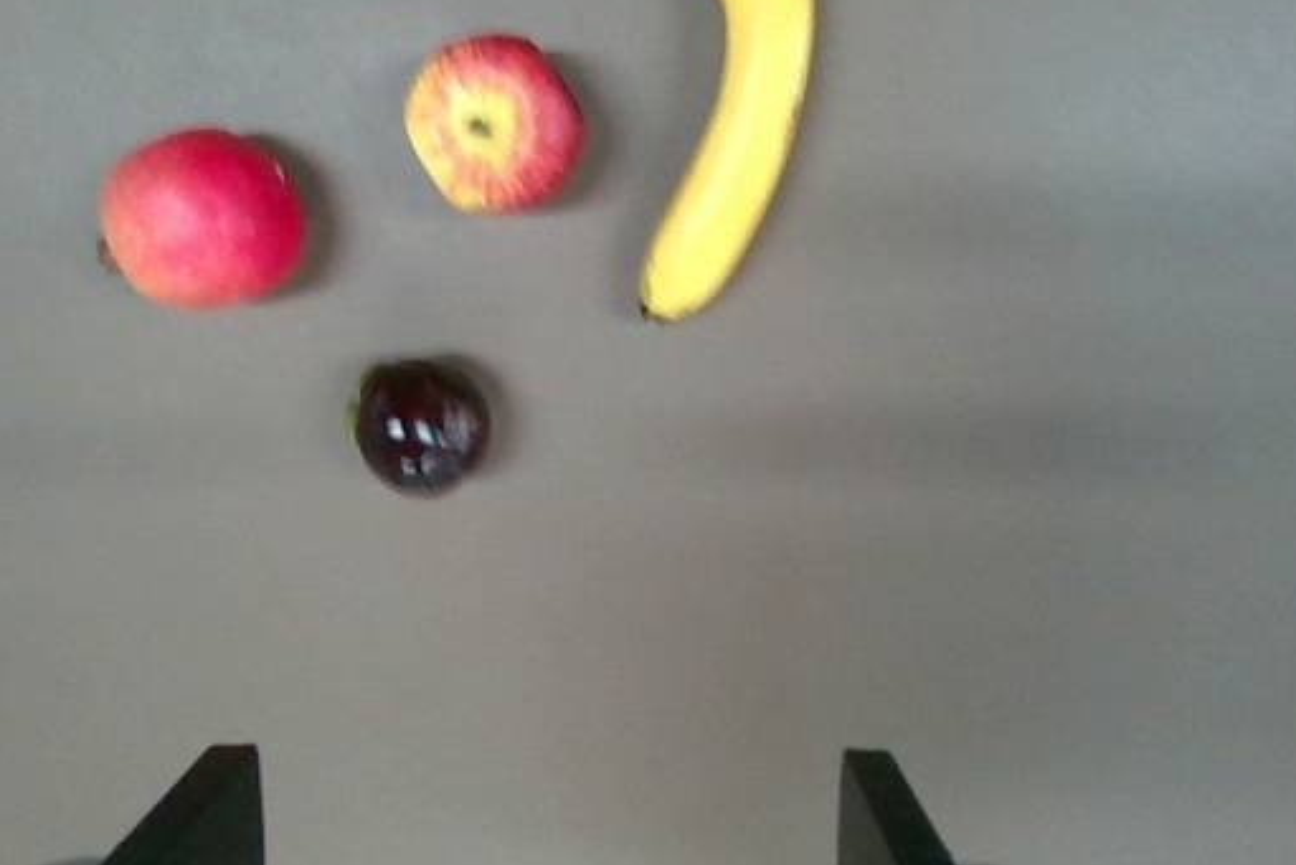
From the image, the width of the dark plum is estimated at 0.059 metres.
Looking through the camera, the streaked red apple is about 0.375 metres away.
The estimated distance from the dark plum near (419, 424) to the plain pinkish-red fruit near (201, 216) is 0.119 metres.
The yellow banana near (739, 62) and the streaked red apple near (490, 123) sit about 0.101 metres from each other.
